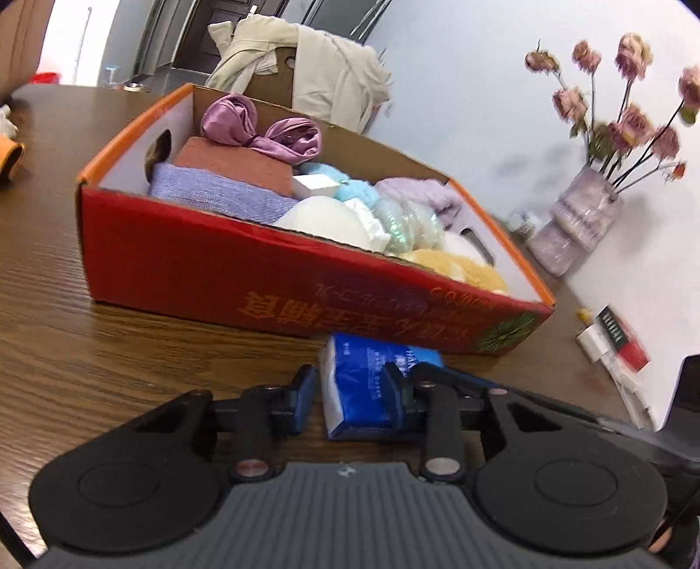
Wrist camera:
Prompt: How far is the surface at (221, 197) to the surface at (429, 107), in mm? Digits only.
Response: 1408

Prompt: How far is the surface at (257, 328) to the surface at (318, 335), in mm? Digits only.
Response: 36

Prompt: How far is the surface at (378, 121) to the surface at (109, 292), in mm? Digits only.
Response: 1869

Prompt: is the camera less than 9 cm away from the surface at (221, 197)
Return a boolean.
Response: False

